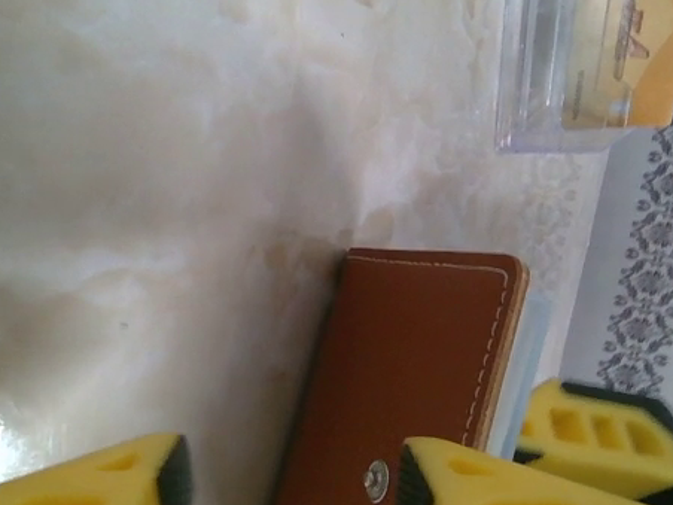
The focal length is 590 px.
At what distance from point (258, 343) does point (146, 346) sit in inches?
1.58

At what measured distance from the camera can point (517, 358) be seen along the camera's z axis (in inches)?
5.10

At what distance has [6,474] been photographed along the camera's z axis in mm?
95

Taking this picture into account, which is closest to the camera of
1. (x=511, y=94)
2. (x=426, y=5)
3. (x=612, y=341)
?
(x=426, y=5)

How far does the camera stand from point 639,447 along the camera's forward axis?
17.1 cm

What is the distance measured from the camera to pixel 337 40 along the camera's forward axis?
0.511 ft

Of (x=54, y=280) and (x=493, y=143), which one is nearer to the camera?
(x=54, y=280)

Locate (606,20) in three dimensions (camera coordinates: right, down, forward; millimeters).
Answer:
(132, -114, 295)

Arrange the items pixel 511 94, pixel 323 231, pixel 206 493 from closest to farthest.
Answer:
pixel 206 493 → pixel 323 231 → pixel 511 94

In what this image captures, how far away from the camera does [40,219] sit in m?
0.091

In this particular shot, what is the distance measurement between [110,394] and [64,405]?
10mm

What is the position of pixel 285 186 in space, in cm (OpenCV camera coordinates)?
(-1.3, -1.7, 14.9)

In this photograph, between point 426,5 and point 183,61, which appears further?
point 426,5

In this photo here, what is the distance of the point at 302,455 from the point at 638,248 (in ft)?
2.204

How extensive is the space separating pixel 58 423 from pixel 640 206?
0.753 metres

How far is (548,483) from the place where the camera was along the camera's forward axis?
0.075 meters

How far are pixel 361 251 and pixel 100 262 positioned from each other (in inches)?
3.58

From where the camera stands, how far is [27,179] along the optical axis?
8.7 cm

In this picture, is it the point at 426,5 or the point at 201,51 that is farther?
the point at 426,5

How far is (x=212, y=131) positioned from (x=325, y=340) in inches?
3.09

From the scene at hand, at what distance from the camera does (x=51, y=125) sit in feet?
0.292

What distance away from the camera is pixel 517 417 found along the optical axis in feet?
0.438

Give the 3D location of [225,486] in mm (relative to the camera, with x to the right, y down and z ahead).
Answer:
(-29, 62, 153)
